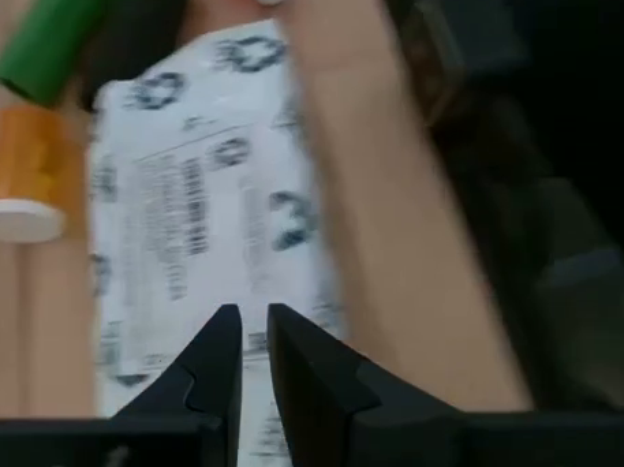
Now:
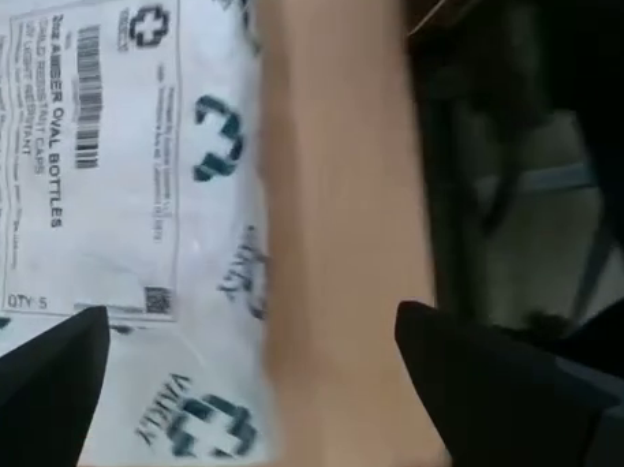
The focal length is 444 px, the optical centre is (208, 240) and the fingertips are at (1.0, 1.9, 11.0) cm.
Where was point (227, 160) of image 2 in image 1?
[300, 232]
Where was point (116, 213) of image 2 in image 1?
[220, 286]
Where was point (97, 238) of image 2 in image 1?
[208, 305]
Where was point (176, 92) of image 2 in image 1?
[258, 191]
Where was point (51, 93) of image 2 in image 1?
[166, 206]
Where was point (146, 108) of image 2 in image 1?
[236, 206]
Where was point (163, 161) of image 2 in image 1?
[252, 240]
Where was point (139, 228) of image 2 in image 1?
[240, 291]
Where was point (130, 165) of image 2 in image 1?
[229, 247]
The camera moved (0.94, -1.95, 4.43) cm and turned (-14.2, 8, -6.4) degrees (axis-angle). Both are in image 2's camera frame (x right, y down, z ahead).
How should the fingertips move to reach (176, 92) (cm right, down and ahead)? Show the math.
Match in image 1: (258, 191)
Lens distortion: small
Without the rotation = (258, 191) rotated by (14.2, -8, 6.4) degrees = (209, 78)
Parallax in x = 209 − 176 = 33 px
Pixels from centre = 209 − 208 = 1 px
Depth = (focal length × move right − pixels from centre × move ahead) / parallax = (444 × 0.94 − 1 × 4.43) / 33 = (417.36 − 4.43) / 33 = 412.93 / 33 = 12.5 cm
Right of the camera = (x − centre x) × depth / focal length = (176 − 208) × 12.5 / 444 = -0.9 cm
Down from the camera = (y − centre y) × depth / focal length = (92 − 240) × 12.5 / 444 = -4.2 cm
From the fingertips = (right, down, depth) − fingertips = (-0.9, -4.2, 12.5) − (1.0, 1.9, 11.0) = (-1.9, -6.1, 1.5) cm
Is that point where the fingertips would close? no
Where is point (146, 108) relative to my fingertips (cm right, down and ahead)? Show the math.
Match in image 1: (236, 206)
Lens distortion: small
Without the rotation = (236, 206) rotated by (14.2, -8, 6.4) degrees = (184, 91)
Parallax in x = 184 − 146 = 38 px
Pixels from centre = 184 − 208 = -24 px
Depth = (focal length × move right − pixels from centre × move ahead) / parallax = (444 × 0.94 − (-24) × 4.43) / 38 = (417.36 − (-106.32)) / 38 = 523.68 / 38 = 13.8 cm
Right of the camera = (x − centre x) × depth / focal length = (146 − 208) × 13.8 / 444 = -1.9 cm
Down from the camera = (y − centre y) × depth / focal length = (108 − 240) × 13.8 / 444 = -4.1 cm
From the fingertips = (right, down, depth) − fingertips = (-1.9, -4.1, 13.8) − (1.0, 1.9, 11.0) = (-2.9, -6.0, 2.8) cm
Is that point where the fingertips would close? no
